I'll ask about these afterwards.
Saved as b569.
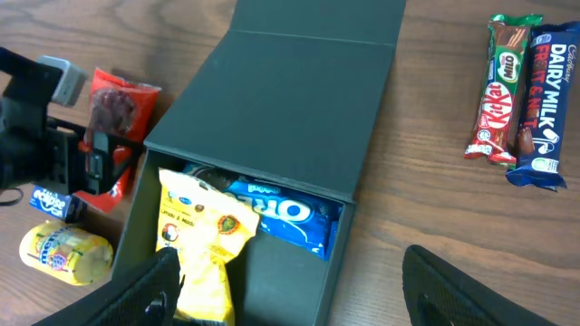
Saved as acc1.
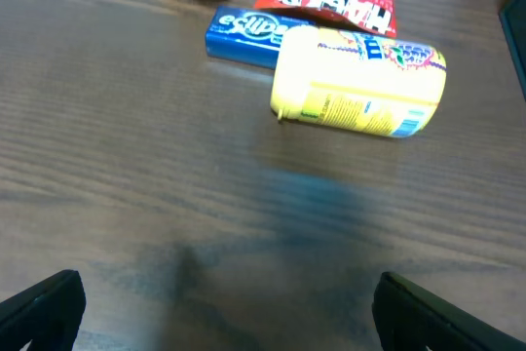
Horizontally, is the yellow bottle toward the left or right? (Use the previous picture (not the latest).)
left
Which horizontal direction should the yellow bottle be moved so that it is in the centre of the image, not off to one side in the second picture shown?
left
